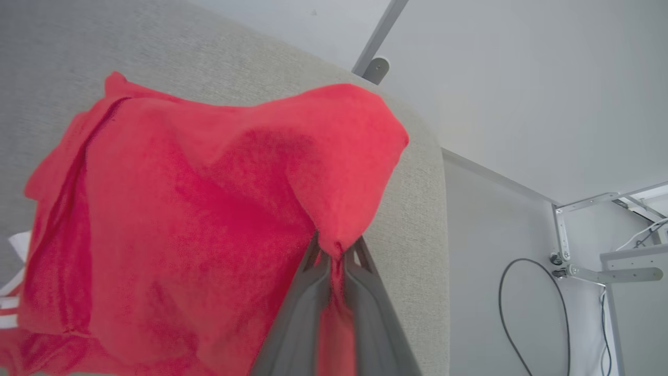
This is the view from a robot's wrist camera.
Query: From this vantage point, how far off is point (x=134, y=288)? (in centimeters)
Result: roughly 13.7 centimetres
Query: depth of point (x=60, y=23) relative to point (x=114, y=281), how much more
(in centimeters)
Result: roughly 7.2 centimetres
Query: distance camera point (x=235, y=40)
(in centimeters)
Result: roughly 28.5 centimetres
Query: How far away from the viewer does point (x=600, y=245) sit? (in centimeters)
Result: roughly 96.9 centimetres
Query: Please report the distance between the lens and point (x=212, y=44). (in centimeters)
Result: roughly 26.9 centimetres
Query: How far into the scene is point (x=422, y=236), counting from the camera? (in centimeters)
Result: roughly 29.5 centimetres
